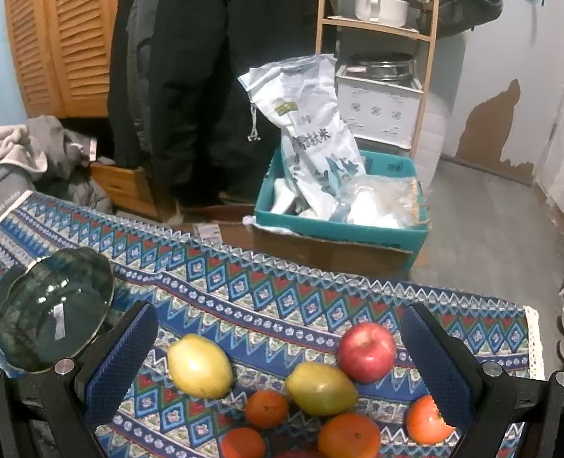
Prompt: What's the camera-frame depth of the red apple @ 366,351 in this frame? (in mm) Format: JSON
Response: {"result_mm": 300}

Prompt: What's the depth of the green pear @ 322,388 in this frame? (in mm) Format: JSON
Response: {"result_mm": 277}

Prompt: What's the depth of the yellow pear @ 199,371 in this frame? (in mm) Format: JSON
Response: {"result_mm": 278}

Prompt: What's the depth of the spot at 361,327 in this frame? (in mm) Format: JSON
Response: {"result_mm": 328}

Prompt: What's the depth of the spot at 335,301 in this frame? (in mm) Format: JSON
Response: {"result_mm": 393}

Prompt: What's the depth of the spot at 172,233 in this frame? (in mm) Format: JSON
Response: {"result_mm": 489}

